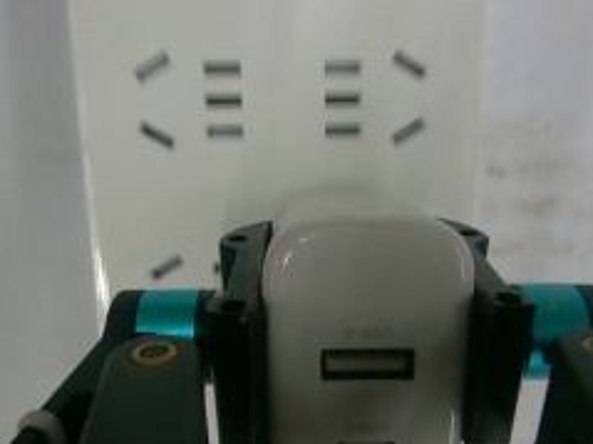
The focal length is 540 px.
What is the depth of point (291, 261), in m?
0.086
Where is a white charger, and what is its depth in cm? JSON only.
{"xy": [368, 266], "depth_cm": 8.6}
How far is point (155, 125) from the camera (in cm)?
11.3
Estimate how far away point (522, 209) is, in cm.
15.2
